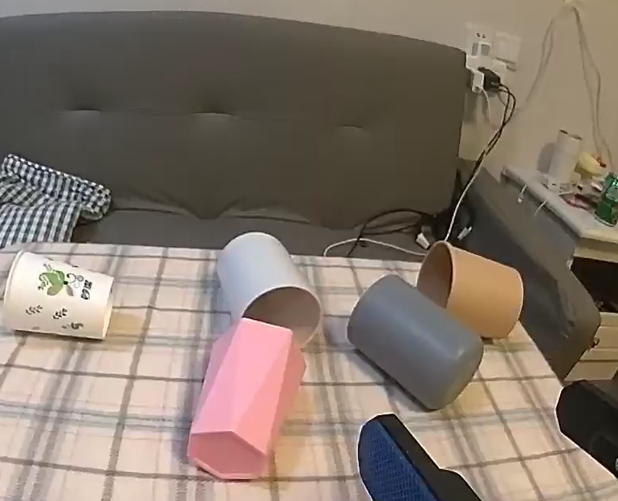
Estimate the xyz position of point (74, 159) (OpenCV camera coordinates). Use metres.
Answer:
(-0.515, -0.212, 1.003)

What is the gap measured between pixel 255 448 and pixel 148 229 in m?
0.793

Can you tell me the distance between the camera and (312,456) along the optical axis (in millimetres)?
321

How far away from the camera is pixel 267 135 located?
1064 mm

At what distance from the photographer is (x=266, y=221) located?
109.8 centimetres

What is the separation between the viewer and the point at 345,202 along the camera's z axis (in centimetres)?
113.5

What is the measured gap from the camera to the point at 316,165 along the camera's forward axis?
3.608 ft

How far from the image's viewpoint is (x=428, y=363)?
1.191 feet

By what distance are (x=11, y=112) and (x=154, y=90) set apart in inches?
13.46

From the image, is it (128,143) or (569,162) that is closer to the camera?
(128,143)

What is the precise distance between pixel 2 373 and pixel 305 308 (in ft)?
0.821

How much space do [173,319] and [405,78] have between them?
86.7 cm

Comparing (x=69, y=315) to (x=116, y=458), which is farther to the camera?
(x=69, y=315)

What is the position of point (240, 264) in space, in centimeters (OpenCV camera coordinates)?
(-5.8, 1.2, 41.5)

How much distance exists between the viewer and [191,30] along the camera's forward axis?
38.26 inches

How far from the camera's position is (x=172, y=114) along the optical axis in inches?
40.06

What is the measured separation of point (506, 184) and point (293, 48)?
72.2 centimetres

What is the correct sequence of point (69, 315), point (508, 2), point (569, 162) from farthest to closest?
point (569, 162)
point (508, 2)
point (69, 315)

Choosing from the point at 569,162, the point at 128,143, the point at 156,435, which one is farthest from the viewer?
the point at 569,162

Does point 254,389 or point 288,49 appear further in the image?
point 288,49

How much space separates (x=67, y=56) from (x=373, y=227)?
2.601 feet

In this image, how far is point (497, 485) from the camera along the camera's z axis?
323 mm

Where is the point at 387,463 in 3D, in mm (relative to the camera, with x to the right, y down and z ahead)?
(20, 46, 102)
